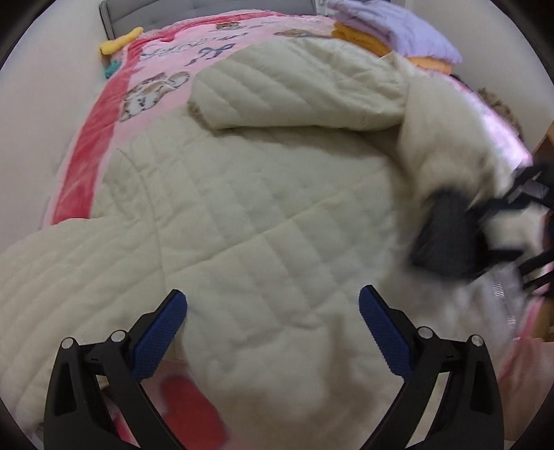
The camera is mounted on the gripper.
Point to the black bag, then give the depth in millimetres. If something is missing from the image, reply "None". None
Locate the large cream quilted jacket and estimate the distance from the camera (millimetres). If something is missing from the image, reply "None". (249,194), 146 mm
